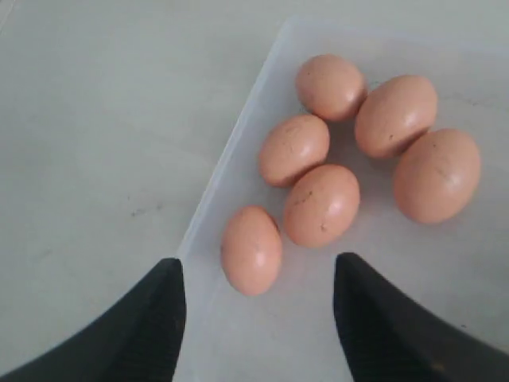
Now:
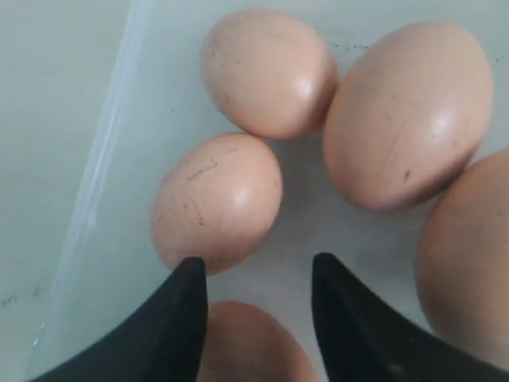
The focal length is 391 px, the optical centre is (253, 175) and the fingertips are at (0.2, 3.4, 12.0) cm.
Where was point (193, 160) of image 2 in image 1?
[289, 123]
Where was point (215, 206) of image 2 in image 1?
[298, 145]
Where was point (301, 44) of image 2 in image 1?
[352, 75]
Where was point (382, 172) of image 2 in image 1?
[379, 135]
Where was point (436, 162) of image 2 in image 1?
[405, 133]
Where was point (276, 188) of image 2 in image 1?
[327, 142]
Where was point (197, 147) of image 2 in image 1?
[290, 118]
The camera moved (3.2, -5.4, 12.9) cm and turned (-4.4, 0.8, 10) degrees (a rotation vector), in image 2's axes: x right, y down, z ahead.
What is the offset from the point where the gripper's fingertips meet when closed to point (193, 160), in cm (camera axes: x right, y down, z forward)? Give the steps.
Same point in image 1: (289, 123)
Lens distortion: small
With the camera's turn undone = (289, 123) rotated by (4.4, -0.8, -10) degrees = (272, 87)
Parallax in x = 272 - 193 = 79 px
Pixels from centre = 272 - 253 = 19 px
Depth = (focal length * move right - pixels from centre * move ahead) / parallax = (391 * 3.2 - 19 * 12.9) / 79 = (1251.2 - 245.1) / 79 = 1006.1 / 79 = 12.7 cm
Right of the camera = (x - centre x) * depth / focal length = (193 - 253) * 12.7 / 391 = -1.9 cm
Down from the camera = (y - centre y) * depth / focal length = (160 - 175) * 12.7 / 391 = -0.5 cm
From the fingertips = (right, down, depth) - fingertips = (-1.9, -0.5, 12.7) - (0.2, 3.4, 12.0) = (-2.1, -3.9, 0.7) cm
Between the fingers? no
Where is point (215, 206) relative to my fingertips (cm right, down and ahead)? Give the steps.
Same point in image 1: (298, 145)
Lens distortion: small
With the camera's turn undone = (298, 145) rotated by (4.4, -0.8, -10) degrees = (284, 108)
Parallax in y = 108 - 206 = -98 px
Pixels from centre = 108 - 175 = -67 px
Depth = (focal length * move down - pixels from centre * move ahead) / parallax = (391 * (-5.4) - (-67) * 12.9) / (-98) = (-2111.4 - (-864.3)) / (-98) = -1247.1 / (-98) = 12.7 cm
Right of the camera = (x - centre x) * depth / focal length = (215 - 253) * 12.7 / 391 = -1.2 cm
Down from the camera = (y - centre y) * depth / focal length = (206 - 175) * 12.7 / 391 = 1.0 cm
From the fingertips = (right, down, depth) - fingertips = (-1.2, 1.0, 12.7) - (0.2, 3.4, 12.0) = (-1.4, -2.4, 0.7) cm
Between the fingers? no
